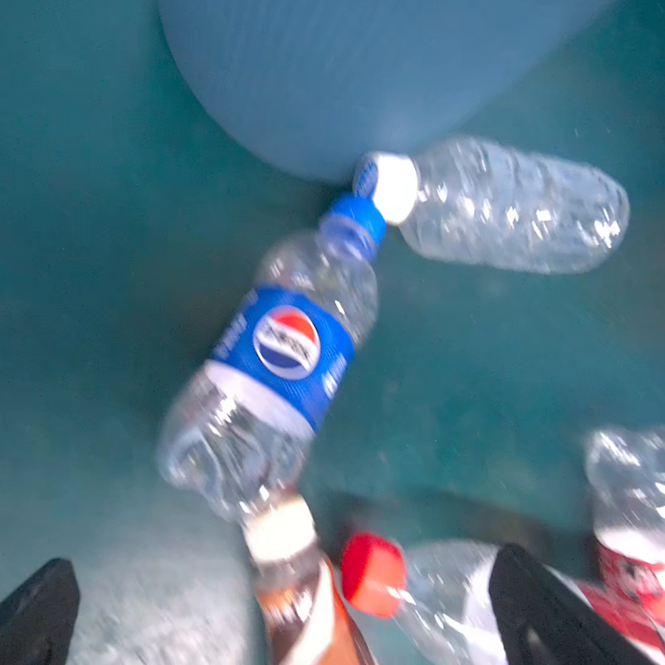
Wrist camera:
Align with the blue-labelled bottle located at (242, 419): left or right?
left
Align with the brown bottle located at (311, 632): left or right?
right
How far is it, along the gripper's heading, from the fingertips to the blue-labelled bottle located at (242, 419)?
about 6.8 cm
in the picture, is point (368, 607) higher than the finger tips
no
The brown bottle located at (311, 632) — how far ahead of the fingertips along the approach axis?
about 4.3 cm
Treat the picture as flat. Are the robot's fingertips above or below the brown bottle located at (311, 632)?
above
